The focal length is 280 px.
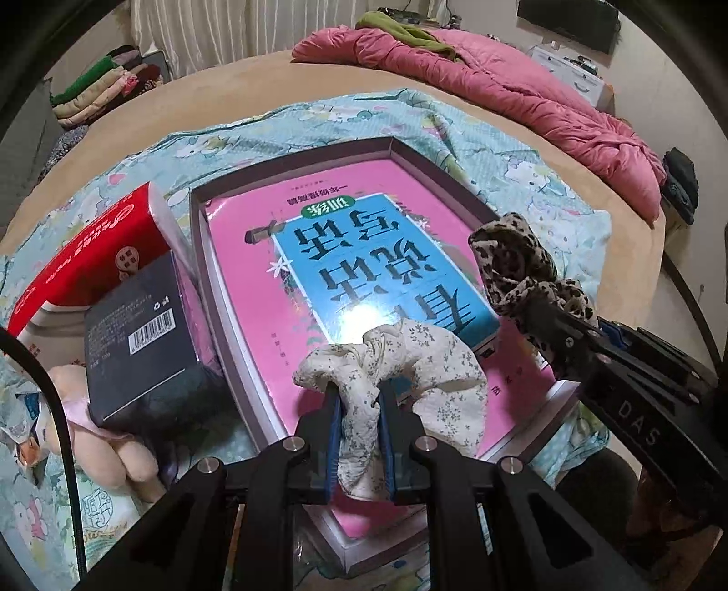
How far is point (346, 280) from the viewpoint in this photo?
19.2 centimetres

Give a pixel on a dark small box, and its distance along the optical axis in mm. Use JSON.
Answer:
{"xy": [136, 336], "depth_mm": 100}

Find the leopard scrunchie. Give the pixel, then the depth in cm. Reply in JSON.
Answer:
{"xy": [514, 258], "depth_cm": 12.7}

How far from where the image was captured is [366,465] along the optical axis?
9.7cm

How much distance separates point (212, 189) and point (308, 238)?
11.0cm

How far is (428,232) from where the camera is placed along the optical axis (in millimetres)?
224

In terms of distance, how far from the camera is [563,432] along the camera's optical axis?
0.14 metres

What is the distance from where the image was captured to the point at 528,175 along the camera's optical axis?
0.997ft

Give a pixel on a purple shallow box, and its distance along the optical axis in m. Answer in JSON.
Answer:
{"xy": [290, 157], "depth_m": 0.235}

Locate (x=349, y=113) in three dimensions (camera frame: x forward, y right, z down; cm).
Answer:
(37.1, -1.9, -33.7)

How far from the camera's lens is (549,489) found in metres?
0.05

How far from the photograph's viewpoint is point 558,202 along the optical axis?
0.915 ft

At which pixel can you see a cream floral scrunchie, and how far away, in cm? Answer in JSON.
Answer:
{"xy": [409, 363], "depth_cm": 12.4}

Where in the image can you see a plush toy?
(105, 436)

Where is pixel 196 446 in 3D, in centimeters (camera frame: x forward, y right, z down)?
(13.8, -10.2, 8.0)

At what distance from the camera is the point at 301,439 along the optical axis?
7.8 cm

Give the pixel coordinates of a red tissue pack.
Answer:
(99,254)

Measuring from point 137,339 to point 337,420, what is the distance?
0.329 ft

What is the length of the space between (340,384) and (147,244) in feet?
0.43

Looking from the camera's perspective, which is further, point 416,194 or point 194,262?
point 416,194

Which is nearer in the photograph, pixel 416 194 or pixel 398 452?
pixel 398 452

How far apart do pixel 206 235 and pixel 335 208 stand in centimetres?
11.4

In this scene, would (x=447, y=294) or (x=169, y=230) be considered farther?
(x=447, y=294)
